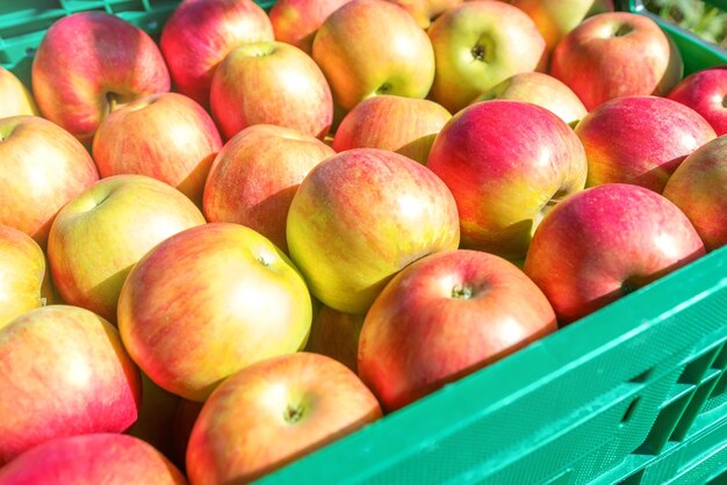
(1) Is the apple in crate corner at [94, 70] nearer than 100 cm to the camera or not? (Y/N)
Solution: Y
(2) Is pixel [128, 136] nearer than 30 cm to the camera or not? (Y/N)
Solution: N
(3) Is the red apple at [606, 246] nearer than 76 cm to the camera or not? (Y/N)
Solution: Y
(4) Is the yellow-green apple at [448, 324] nearer than 21 cm to the camera or not? (Y/N)
Solution: N
(5) Is pixel [653, 107] nearer than 20 cm to the camera or not? (Y/N)
Solution: N
(6) Is pixel [639, 230] nearer than 50 cm to the camera or not? (Y/N)
Solution: Y
